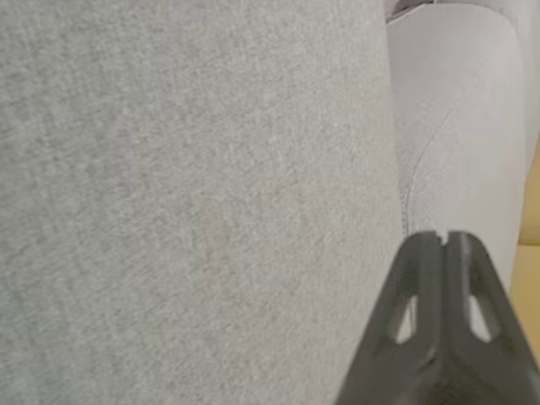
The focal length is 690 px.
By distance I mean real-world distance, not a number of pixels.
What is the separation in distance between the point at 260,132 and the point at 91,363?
0.313 feet

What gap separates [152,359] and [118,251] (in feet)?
0.104

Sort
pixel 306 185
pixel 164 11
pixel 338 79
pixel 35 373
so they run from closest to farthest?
pixel 35 373, pixel 164 11, pixel 306 185, pixel 338 79

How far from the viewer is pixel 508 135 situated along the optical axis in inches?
44.98

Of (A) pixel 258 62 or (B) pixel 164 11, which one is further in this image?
(A) pixel 258 62

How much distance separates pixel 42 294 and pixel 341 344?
0.173 metres

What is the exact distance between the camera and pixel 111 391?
0.580 feet

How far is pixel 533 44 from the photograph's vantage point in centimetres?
179.6

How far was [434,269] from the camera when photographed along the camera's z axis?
91 millimetres

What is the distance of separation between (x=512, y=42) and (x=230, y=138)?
135.2 cm

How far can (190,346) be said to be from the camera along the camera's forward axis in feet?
0.664

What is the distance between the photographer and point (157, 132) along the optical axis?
0.187m

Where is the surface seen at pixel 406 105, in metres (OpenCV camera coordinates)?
(0.156, -0.113, 0.788)

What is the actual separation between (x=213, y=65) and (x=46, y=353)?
0.093 m

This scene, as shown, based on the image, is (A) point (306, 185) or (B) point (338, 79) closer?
(A) point (306, 185)

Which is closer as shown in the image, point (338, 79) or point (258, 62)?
point (258, 62)

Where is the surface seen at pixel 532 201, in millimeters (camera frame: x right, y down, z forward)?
(747, -4, 1880)

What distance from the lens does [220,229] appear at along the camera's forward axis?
21.4cm

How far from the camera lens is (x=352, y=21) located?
32.1 cm

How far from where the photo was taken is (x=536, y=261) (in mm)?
1618

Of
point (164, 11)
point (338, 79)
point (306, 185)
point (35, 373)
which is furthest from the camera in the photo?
point (338, 79)

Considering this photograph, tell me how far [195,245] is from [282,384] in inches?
3.07

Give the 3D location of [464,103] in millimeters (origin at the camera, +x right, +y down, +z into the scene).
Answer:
(255, -133, 883)
